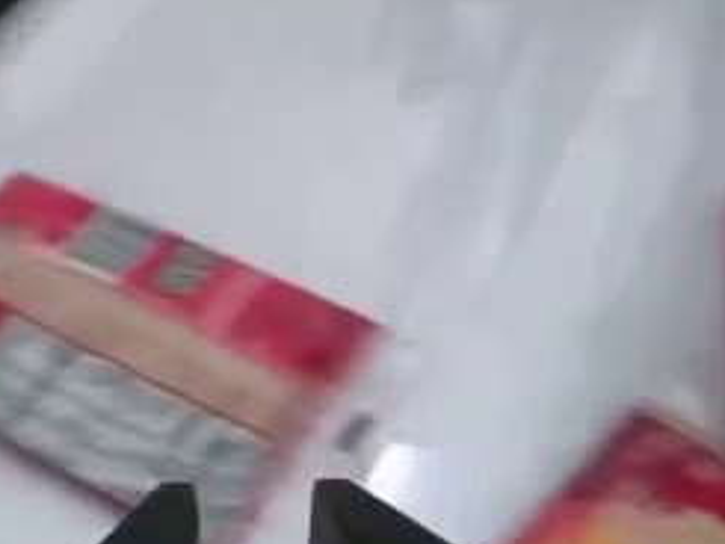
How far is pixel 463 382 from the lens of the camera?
0.329 metres

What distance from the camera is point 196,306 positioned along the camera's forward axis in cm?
32.3

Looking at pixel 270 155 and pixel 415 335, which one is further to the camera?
pixel 270 155

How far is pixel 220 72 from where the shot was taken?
0.442 metres

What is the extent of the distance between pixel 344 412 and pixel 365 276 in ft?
0.224

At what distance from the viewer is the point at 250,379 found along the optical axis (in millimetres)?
306

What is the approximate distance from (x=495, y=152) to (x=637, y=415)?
0.448 feet

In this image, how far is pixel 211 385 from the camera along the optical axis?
0.302 meters

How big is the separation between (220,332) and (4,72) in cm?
20.4

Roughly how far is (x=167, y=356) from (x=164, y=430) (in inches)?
1.11

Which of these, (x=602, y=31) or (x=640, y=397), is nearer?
(x=640, y=397)

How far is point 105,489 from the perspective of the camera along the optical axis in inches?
10.94

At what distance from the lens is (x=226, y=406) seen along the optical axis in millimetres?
298

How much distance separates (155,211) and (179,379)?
0.319 feet

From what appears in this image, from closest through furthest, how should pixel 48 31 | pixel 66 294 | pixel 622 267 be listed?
pixel 66 294 → pixel 622 267 → pixel 48 31

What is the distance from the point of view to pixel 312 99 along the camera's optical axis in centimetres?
43.3

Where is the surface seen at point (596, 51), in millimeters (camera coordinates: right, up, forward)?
(100, 96, 468)

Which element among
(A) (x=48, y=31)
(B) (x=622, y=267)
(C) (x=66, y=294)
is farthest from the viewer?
(A) (x=48, y=31)

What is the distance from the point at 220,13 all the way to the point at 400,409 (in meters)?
0.247

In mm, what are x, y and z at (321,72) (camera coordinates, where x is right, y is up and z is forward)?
(-21, 89, 447)

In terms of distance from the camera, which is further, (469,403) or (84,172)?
(84,172)

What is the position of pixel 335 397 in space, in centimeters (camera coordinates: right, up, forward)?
(-0.9, -4.0, 30.9)

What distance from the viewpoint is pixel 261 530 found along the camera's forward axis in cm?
27.8
